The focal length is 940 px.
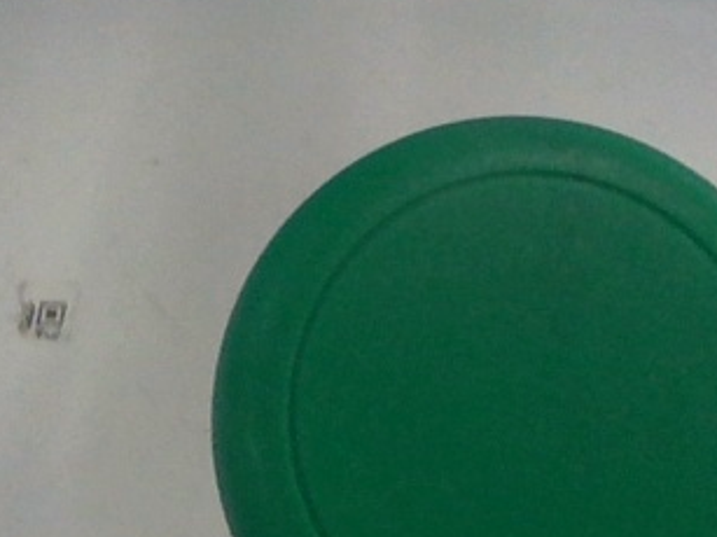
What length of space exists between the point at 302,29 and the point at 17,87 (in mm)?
103

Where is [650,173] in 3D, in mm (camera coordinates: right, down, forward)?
(20, -7, 65)

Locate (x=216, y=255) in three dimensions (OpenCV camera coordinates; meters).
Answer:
(-0.044, -0.004, 0.292)

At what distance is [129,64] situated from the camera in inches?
13.25

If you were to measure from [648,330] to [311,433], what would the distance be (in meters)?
0.024

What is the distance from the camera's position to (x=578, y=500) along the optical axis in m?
0.061

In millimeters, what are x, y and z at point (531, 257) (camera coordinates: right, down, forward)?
(12, -1, 64)

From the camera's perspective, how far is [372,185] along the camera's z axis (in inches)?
2.59

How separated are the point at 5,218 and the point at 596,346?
0.882ft

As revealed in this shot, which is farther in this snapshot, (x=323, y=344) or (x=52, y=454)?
(x=52, y=454)

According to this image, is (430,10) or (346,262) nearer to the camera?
(346,262)

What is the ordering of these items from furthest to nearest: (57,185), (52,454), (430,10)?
1. (430,10)
2. (57,185)
3. (52,454)

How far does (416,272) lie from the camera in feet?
0.210

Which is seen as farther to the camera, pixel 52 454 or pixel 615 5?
pixel 615 5

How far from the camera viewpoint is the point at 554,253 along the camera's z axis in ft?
0.210

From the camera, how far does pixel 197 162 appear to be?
31.2cm

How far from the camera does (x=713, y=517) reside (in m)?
0.060

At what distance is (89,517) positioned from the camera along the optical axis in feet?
0.805

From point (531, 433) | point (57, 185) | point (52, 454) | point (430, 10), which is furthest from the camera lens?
point (430, 10)

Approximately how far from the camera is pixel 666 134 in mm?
324

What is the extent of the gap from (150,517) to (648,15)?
0.256m
